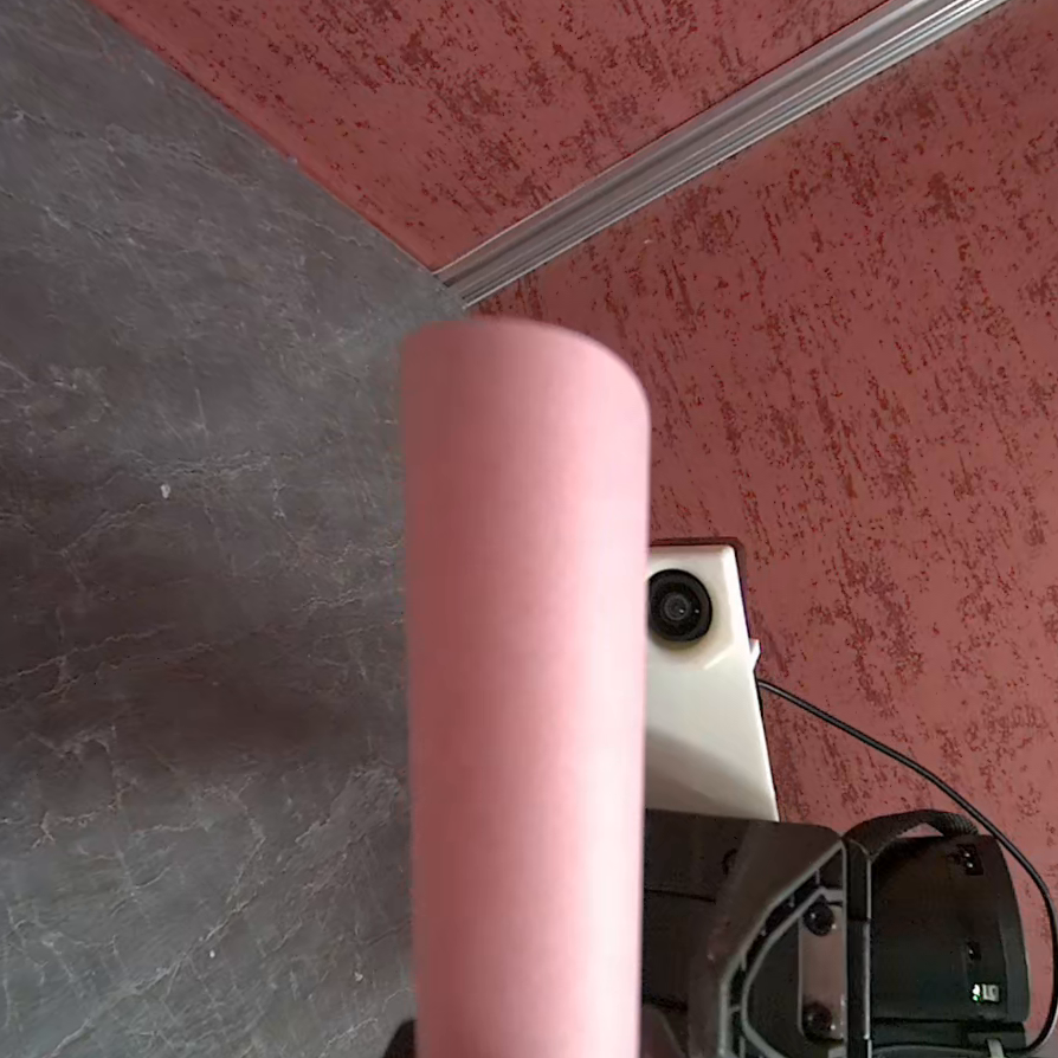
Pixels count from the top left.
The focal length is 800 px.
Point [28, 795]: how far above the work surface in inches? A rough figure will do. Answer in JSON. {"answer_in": 0}
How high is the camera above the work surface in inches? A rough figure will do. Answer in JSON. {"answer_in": 11}
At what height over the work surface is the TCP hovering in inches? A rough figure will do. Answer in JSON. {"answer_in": 9}
